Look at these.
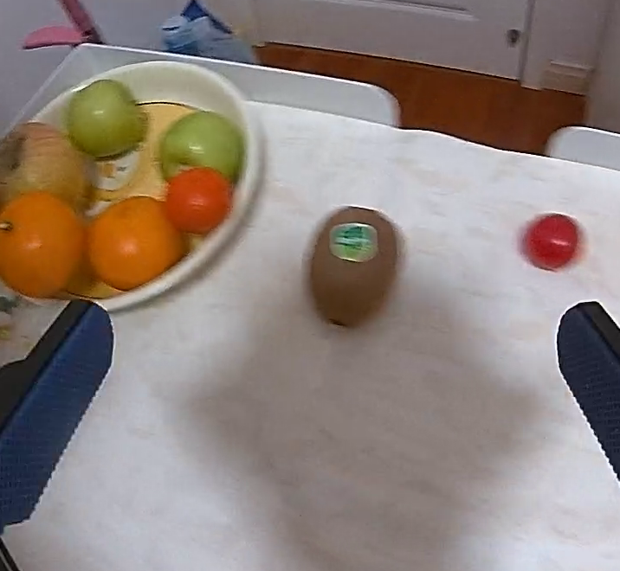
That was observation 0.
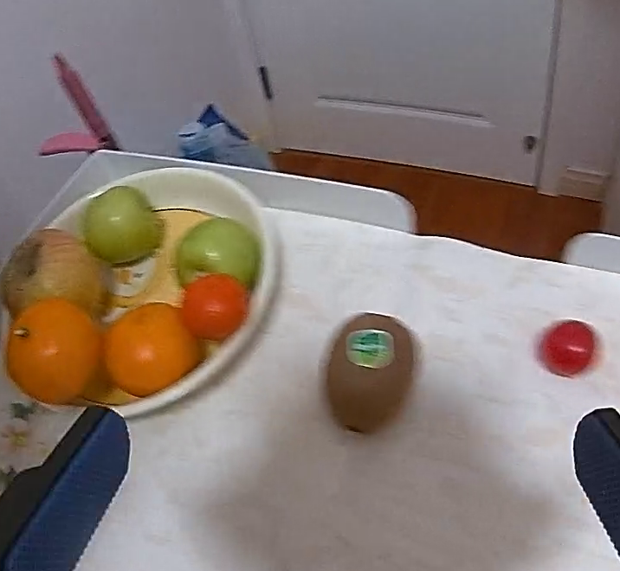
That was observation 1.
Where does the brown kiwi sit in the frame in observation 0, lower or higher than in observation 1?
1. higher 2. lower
1.
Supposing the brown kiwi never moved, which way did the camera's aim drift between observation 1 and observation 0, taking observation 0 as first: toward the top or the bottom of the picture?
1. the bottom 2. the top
2.
